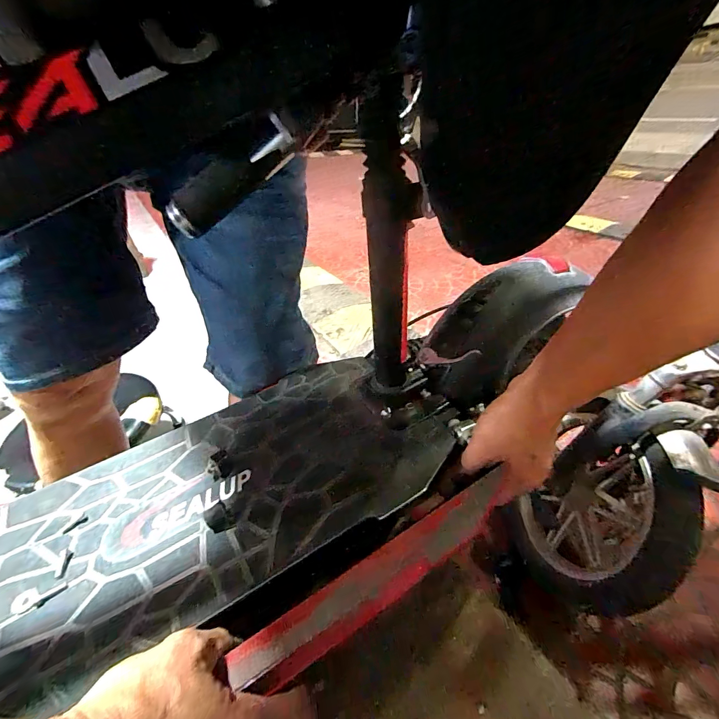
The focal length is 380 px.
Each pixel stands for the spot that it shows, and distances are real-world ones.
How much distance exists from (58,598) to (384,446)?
28.2cm

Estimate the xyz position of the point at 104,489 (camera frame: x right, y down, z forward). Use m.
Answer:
(-0.242, 0.124, 0.356)

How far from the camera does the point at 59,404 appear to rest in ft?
1.499

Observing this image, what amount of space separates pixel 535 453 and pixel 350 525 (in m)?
0.171

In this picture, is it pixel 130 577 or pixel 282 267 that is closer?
pixel 130 577

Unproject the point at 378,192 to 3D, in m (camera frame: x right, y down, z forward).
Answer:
(0.015, -0.128, 0.289)

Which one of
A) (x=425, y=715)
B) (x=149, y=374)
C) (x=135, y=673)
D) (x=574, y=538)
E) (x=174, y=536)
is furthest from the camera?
(x=149, y=374)

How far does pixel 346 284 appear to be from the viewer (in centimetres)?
175.2

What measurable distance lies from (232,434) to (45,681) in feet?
0.700

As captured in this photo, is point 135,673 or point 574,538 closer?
point 135,673

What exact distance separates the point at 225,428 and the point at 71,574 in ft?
0.551

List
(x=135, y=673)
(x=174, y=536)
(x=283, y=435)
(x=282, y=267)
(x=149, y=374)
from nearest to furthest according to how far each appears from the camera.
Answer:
(x=135, y=673) → (x=174, y=536) → (x=283, y=435) → (x=282, y=267) → (x=149, y=374)

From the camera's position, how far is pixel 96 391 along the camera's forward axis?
1.615ft

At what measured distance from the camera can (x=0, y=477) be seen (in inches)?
44.74

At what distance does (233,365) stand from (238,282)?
4.00 inches

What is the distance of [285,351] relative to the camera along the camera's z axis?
455mm

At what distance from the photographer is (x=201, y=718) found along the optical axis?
198 millimetres

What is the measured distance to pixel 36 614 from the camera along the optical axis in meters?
0.276

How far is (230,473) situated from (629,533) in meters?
0.581

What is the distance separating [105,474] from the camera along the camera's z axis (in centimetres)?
37.0

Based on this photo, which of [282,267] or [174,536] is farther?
[282,267]

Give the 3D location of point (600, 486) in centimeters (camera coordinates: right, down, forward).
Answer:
(38.5, 20.2, 60.0)

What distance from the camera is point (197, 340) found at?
103.5 cm
